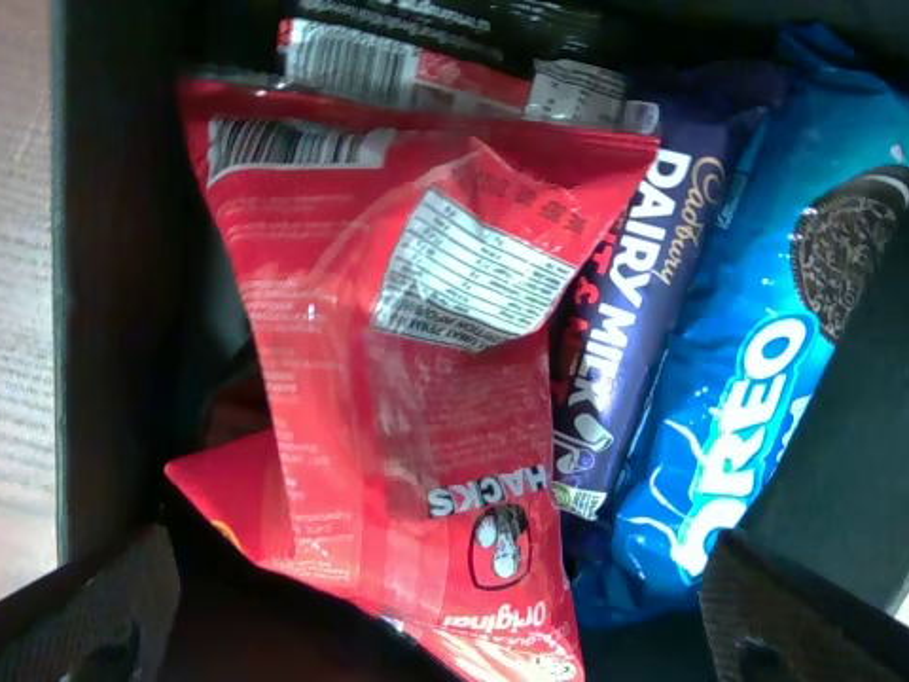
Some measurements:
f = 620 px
**In a list sorted by increasing x-coordinate, would an object exactly at the image centre come after or before the blue packet at (853, 135)?**
before

**If the red snack packet at (415, 224) tows the blue packet at (853, 135) behind it, which way is the pair heading in the image, left or right?**
left

